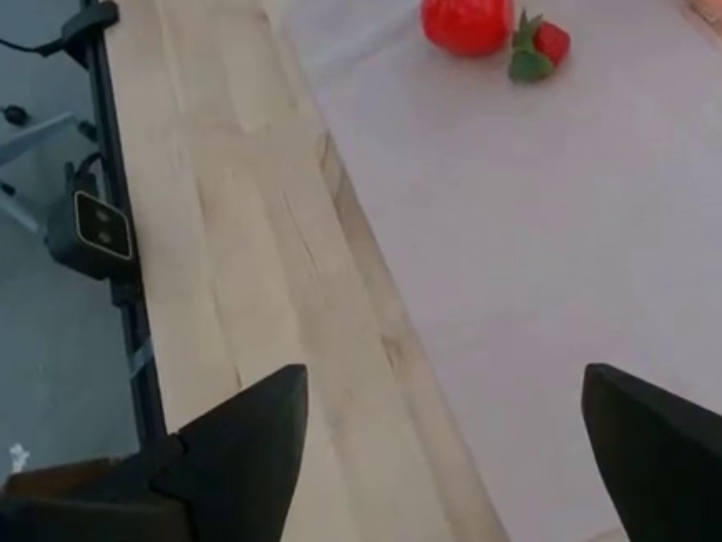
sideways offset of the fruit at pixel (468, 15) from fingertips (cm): right by 2.8
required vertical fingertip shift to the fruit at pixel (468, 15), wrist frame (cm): up by 9.8
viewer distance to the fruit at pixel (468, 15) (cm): 32.2
